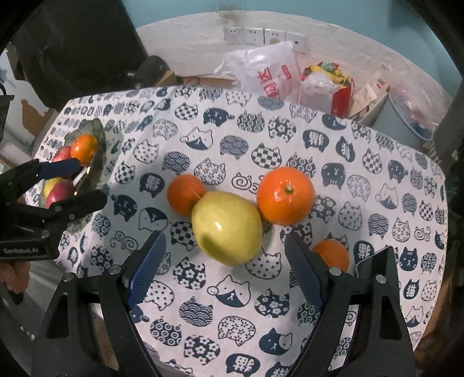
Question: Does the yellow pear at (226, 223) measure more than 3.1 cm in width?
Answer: Yes

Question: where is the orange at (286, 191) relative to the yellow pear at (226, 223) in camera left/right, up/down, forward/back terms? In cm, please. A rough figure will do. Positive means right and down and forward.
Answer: (6, -3, 1)

